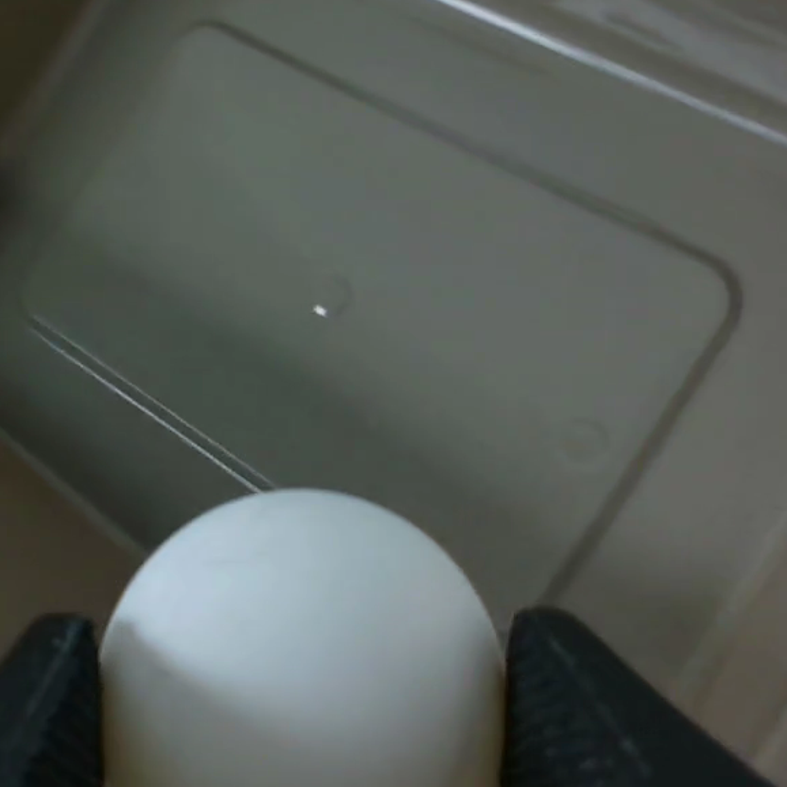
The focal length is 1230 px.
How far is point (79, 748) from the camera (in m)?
0.105
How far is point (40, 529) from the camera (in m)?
0.305
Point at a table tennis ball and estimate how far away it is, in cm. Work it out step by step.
Position in the image: (298, 643)
Edge pixels: (102, 671), (500, 671)
Apparent size = 500 − 102 = 398 px
Actual size ≈ 3.6 cm
Depth = focal length × actual size / apparent size = 1230 × 3.6 / 398 = 11.1 cm
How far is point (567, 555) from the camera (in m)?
0.269
